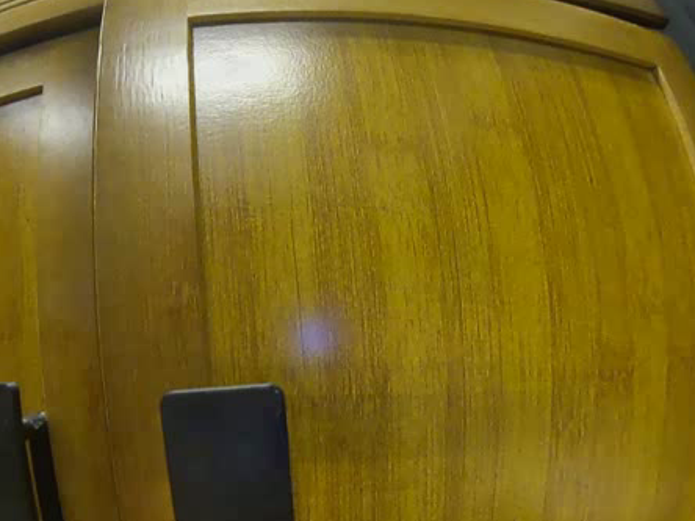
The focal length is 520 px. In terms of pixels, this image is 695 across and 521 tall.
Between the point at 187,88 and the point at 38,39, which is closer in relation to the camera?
the point at 187,88

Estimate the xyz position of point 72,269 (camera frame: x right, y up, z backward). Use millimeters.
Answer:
(-105, -1, -173)

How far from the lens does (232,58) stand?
0.585 ft

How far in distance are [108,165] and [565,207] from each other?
0.568 feet

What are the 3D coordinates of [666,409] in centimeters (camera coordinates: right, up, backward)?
(14.9, -6.4, -18.5)

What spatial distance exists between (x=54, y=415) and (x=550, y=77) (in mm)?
265

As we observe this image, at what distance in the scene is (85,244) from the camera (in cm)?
17.5

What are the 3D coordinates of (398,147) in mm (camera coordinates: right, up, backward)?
(20, 48, -182)

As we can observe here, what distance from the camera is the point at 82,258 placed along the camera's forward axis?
17.4cm

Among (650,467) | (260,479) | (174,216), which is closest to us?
(260,479)

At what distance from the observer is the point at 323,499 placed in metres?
0.159

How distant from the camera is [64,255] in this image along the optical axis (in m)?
0.174

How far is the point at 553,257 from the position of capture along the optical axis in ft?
0.611

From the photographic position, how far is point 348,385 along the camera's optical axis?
167 millimetres

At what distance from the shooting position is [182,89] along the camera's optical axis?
16.8 centimetres

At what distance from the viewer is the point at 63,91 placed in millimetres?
187

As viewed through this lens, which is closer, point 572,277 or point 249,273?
point 249,273

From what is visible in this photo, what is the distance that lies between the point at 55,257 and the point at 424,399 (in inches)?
6.06

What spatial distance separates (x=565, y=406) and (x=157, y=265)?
0.163 meters

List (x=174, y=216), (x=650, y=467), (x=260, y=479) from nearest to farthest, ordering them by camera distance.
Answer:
(x=260, y=479) → (x=174, y=216) → (x=650, y=467)

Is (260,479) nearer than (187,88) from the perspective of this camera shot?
Yes

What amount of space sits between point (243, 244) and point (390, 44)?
11.2 centimetres

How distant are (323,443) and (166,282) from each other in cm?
8.2
